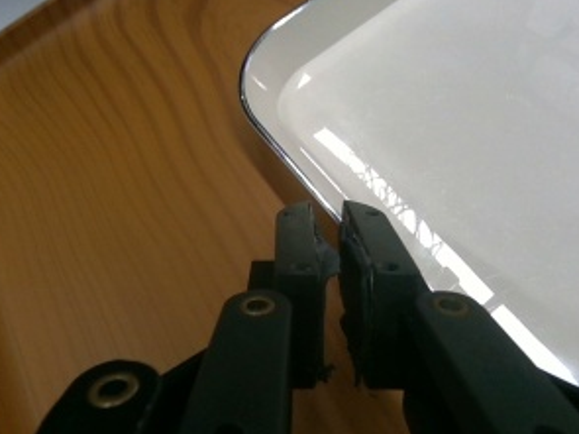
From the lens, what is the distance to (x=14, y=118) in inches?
7.40

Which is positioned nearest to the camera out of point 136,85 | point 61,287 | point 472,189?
point 472,189

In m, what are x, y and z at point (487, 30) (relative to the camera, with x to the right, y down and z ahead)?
(0.069, -0.065, 0.147)

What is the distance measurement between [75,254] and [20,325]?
29mm

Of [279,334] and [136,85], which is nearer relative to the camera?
[279,334]

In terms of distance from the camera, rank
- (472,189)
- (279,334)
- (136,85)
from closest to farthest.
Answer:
1. (279,334)
2. (472,189)
3. (136,85)

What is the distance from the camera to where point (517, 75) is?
0.451ft

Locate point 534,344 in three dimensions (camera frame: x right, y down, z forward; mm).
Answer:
(62, 32, 107)

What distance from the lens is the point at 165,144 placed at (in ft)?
0.53

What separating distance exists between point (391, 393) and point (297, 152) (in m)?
0.08

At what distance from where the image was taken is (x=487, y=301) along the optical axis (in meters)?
0.11

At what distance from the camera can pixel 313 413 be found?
0.11 m

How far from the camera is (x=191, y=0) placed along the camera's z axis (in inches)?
7.55

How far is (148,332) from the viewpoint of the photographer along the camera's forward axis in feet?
0.44

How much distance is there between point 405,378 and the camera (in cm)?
7.0

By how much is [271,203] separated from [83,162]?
0.269 ft

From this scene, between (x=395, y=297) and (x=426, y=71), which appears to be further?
(x=426, y=71)

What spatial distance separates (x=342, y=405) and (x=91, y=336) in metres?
0.08

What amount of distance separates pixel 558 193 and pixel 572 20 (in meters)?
0.07

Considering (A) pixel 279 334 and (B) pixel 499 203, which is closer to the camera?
(A) pixel 279 334

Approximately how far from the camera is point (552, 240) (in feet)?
0.38

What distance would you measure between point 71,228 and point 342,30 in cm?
12.2

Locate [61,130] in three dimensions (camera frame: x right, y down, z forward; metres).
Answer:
(-0.095, -0.036, 0.178)
